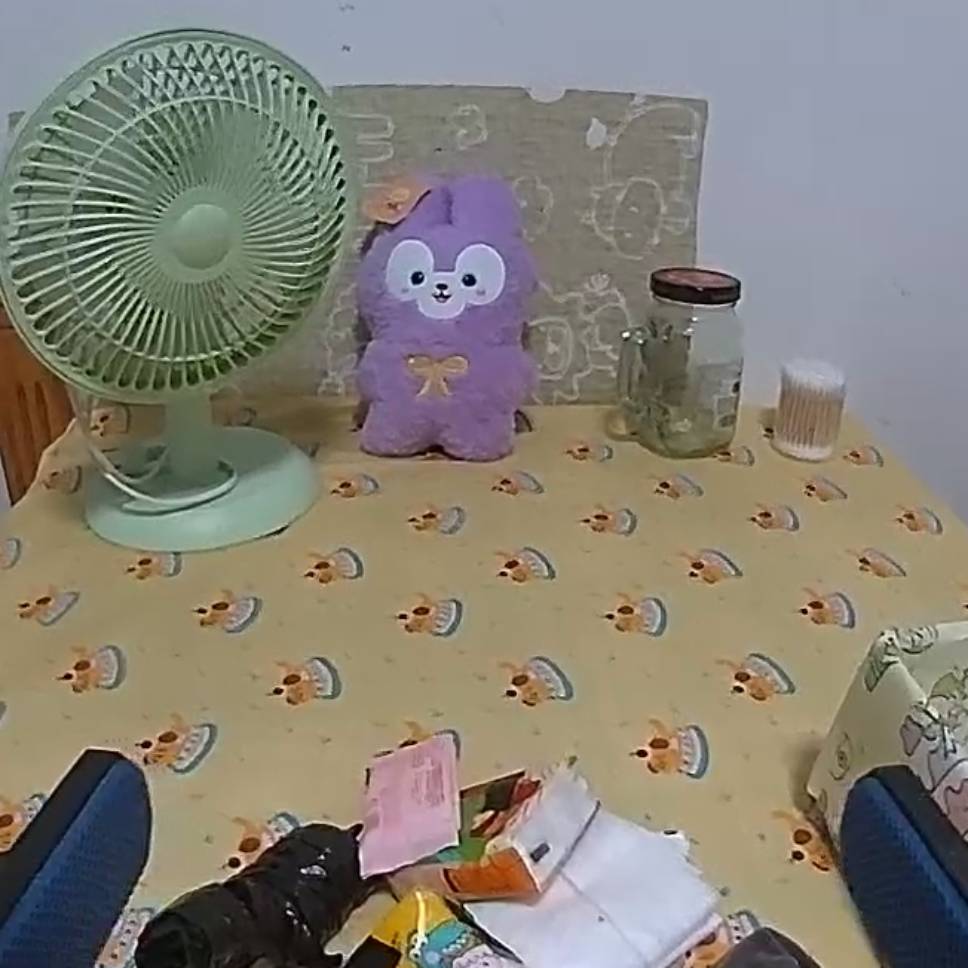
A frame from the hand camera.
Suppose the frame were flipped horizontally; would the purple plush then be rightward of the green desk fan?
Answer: no
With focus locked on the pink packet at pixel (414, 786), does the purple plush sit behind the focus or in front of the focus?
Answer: behind the focus
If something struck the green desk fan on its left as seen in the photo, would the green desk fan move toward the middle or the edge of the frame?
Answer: the middle
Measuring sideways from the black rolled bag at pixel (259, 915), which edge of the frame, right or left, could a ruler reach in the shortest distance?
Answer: left
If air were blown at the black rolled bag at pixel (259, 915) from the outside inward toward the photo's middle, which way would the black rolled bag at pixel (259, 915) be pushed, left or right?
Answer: right
